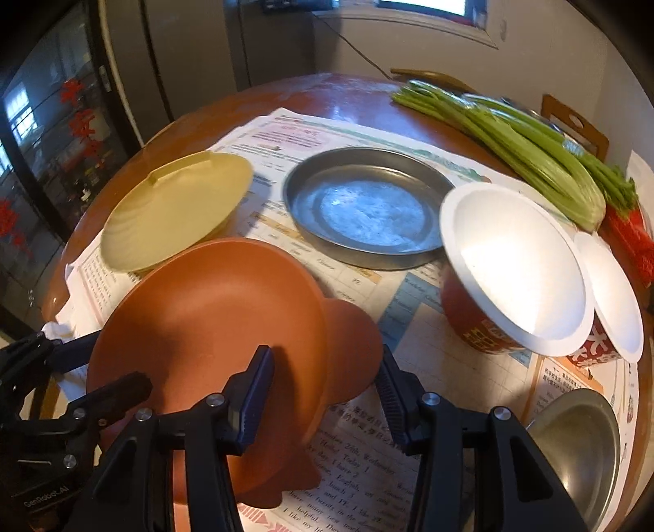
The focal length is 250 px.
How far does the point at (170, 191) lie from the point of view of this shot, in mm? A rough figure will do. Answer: 202 mm
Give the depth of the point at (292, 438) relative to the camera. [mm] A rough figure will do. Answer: 98 mm
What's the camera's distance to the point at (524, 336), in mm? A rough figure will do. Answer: 74 mm
